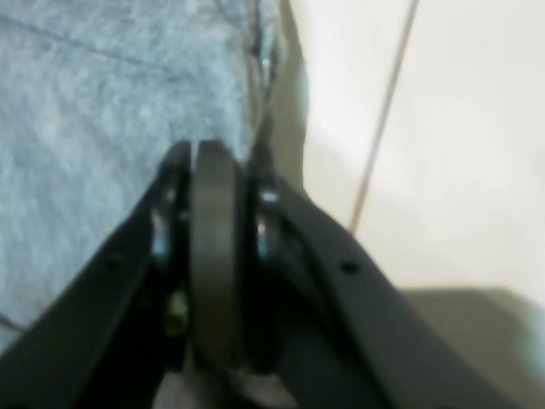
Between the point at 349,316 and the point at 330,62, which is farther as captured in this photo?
the point at 330,62

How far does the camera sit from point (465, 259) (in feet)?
0.35

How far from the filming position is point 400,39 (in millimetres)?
115

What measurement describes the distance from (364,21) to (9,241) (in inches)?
4.32

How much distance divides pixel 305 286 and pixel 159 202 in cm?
3.1

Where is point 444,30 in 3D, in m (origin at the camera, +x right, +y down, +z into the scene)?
(0.034, -0.035, 0.112)

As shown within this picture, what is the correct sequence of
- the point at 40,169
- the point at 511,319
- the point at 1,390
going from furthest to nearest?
the point at 40,169 → the point at 511,319 → the point at 1,390

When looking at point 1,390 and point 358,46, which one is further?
point 358,46

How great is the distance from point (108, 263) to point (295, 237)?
0.103 ft

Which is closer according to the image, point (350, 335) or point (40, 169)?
point (350, 335)

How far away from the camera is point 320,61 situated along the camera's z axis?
0.12 meters

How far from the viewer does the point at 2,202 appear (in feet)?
0.48

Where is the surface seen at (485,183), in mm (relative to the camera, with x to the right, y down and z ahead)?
(41, -4, 107)

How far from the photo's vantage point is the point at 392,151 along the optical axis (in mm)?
113

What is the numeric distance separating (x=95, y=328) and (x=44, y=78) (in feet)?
0.32

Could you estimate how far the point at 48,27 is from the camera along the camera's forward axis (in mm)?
142

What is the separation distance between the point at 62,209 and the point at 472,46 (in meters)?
0.11

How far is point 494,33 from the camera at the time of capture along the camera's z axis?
4.27 inches

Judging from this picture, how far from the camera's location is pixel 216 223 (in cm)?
9.1

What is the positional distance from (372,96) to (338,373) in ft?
0.21

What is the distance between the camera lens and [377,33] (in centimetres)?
11.6

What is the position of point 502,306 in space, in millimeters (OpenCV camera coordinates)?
(44, 20, 105)

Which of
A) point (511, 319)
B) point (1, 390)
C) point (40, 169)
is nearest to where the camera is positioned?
point (1, 390)
